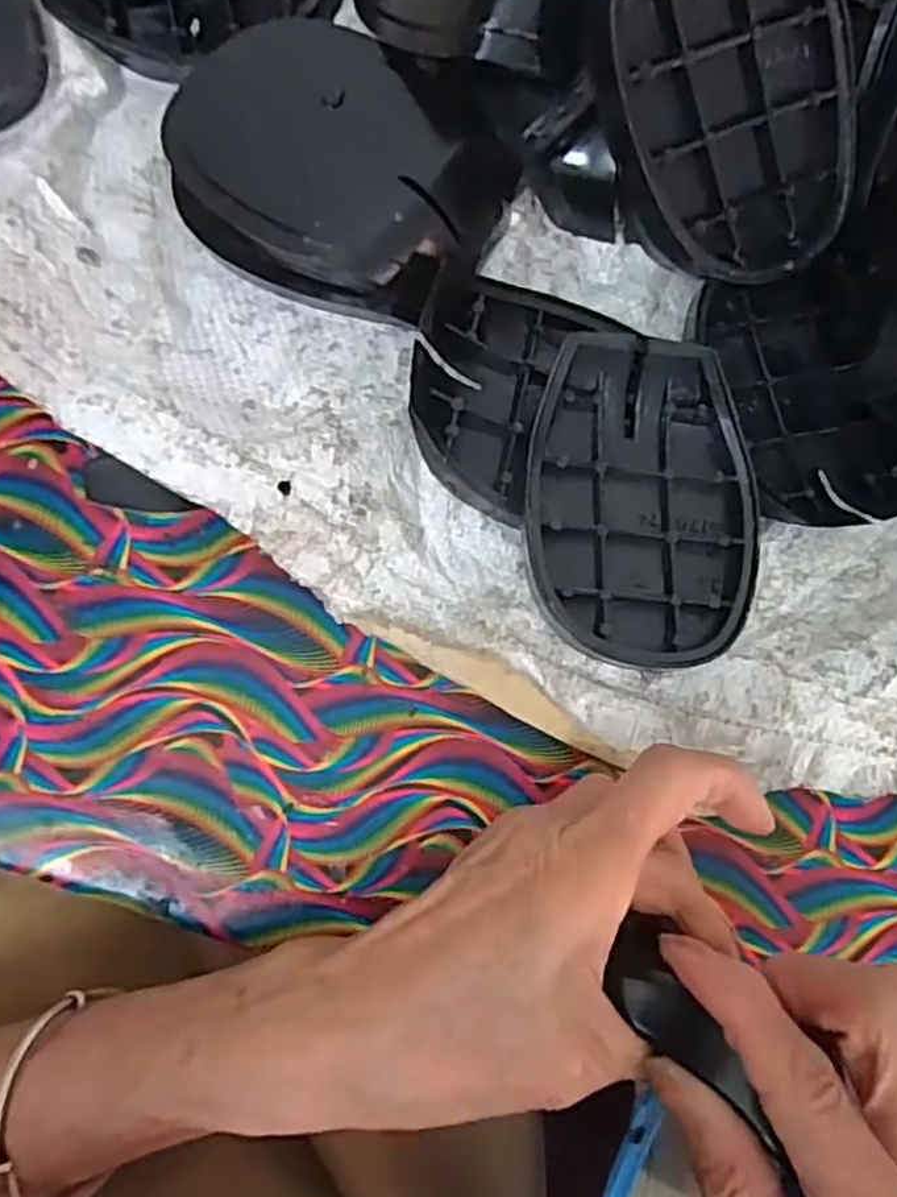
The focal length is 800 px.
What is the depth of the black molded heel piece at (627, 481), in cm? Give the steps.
Edges: (640, 335), (640, 670)
Real size ≈ 13.0 cm
Size in the image = 670 - 335 = 335 px
Distance = focal length * real size / size in the image = 800 * 13.0 / 335 = 31.0 cm
